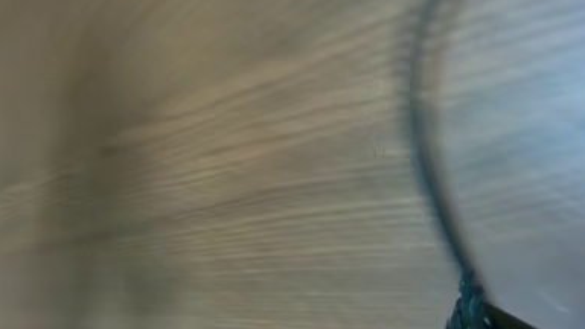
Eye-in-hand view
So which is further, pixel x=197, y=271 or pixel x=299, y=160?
pixel x=197, y=271
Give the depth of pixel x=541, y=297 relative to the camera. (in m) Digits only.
0.213
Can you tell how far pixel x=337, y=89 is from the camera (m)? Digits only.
0.263
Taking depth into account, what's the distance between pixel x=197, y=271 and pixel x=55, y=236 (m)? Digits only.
0.201
